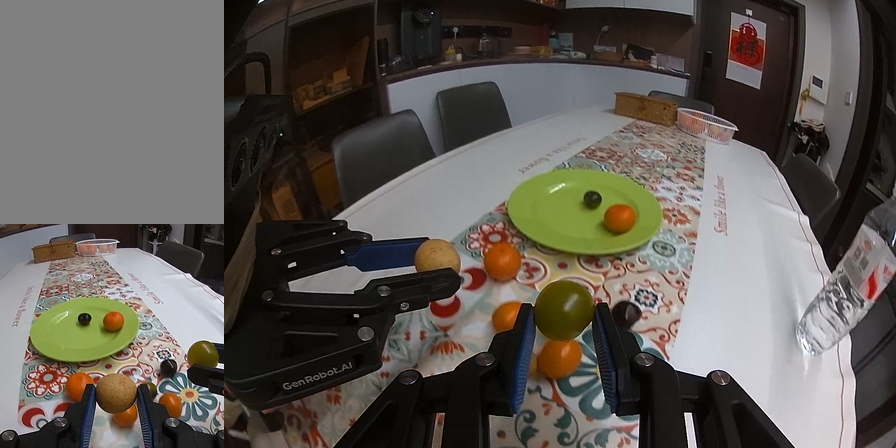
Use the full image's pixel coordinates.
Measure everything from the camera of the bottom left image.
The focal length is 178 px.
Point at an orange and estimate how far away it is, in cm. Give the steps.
Pixel: (114, 321)
Edge pixels: (103, 321), (124, 321)
Span in pixels = 124 − 103 = 21 px
Physical span ≈ 4.0 cm
Distance from the camera = focal length × physical span / span in pixels = 178 × 4.0 / 21 = 33.9 cm
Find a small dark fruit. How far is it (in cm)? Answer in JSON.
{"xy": [85, 319], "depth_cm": 35.7}
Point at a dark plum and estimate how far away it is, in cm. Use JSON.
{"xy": [168, 367], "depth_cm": 25.8}
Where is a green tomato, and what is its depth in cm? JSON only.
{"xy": [202, 353], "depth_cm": 13.7}
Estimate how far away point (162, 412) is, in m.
0.087
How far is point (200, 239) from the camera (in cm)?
160.2
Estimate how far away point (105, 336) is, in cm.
34.1
